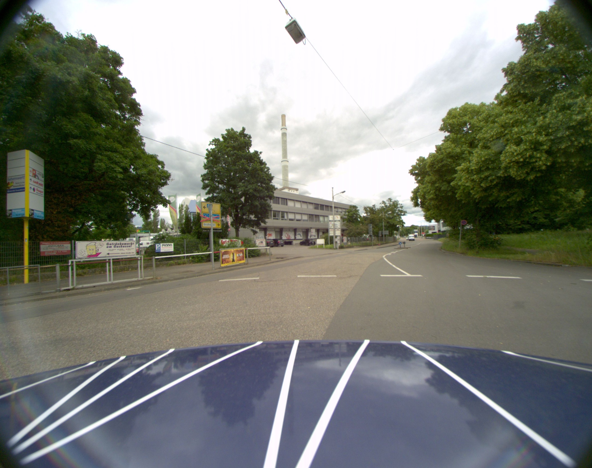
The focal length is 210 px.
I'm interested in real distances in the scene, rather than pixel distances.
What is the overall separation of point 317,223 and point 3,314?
177 feet

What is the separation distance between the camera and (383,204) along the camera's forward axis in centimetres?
7371

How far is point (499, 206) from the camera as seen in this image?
15469mm

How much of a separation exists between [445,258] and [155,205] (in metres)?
21.4

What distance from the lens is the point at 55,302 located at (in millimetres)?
6389

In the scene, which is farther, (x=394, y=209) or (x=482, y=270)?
(x=394, y=209)

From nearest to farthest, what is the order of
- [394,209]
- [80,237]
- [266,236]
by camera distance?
[80,237] < [266,236] < [394,209]

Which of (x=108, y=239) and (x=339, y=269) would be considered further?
(x=108, y=239)

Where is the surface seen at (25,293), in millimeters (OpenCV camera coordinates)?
(-9583, 2005, 7336)

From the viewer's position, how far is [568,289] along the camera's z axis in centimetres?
623

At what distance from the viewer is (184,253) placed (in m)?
13.4

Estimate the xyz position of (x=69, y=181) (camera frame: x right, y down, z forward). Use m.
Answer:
(-12.38, -3.00, 11.31)

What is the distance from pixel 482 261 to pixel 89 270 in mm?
23190

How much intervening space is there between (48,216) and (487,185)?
22.3 meters

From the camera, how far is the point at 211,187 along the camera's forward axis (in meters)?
16.5

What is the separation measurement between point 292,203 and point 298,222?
475 cm

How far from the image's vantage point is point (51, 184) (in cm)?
1035

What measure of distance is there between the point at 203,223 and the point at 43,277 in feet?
23.4

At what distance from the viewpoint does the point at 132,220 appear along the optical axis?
13965 mm

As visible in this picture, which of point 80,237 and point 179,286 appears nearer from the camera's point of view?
point 179,286

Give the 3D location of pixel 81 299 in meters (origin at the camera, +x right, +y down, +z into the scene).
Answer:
(-6.97, 2.03, 6.72)

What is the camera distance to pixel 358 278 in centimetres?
852

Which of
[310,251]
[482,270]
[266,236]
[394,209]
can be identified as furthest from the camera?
[394,209]
